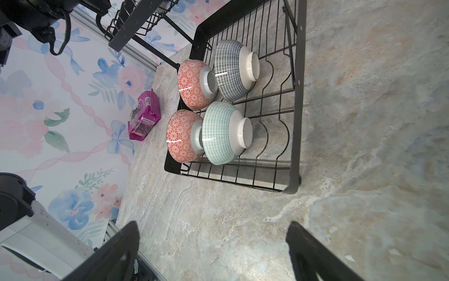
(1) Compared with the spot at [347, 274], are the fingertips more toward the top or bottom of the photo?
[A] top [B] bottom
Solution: [A] top
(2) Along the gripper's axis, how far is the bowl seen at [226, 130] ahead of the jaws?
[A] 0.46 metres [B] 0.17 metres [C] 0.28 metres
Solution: [B] 0.17 metres
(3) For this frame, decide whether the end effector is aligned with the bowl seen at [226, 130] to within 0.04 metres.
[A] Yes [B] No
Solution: [A] Yes
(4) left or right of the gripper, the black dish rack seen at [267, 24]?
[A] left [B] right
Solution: [B] right
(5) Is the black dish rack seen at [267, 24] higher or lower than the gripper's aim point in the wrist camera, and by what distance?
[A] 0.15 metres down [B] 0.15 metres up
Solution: [B] 0.15 metres up
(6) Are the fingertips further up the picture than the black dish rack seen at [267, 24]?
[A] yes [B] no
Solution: [B] no
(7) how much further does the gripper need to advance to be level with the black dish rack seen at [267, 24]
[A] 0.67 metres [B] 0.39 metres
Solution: [B] 0.39 metres
